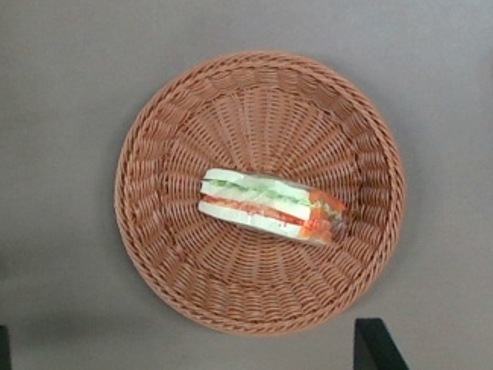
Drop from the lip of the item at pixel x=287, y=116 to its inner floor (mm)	45 mm
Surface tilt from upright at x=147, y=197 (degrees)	33 deg
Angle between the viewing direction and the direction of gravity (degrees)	10 deg
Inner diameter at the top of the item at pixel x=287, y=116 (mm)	272 mm
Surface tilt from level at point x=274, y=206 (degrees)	46 deg
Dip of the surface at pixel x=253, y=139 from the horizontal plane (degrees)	1 deg
